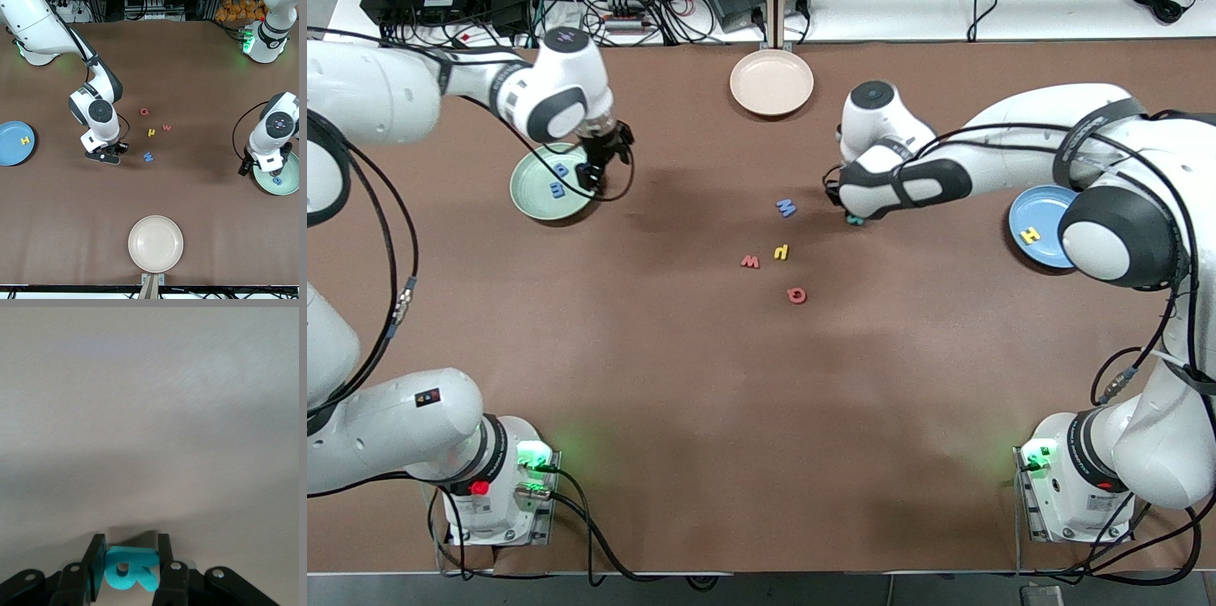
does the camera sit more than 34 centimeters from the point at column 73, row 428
No.

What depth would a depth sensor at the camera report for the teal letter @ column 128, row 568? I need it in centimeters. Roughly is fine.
Roughly 14 centimeters from the viewpoint.

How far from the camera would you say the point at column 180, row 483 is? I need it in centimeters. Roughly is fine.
16 centimeters from the camera.

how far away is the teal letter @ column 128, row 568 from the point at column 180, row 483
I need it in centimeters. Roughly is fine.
That's roughly 6 centimeters.

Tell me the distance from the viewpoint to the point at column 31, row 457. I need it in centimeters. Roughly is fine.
The camera is 16 centimeters from the point at column 31, row 457.

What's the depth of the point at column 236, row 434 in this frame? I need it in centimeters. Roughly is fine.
Depth: 16 centimeters.

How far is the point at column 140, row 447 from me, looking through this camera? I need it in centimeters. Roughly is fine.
Looks like 16 centimeters.

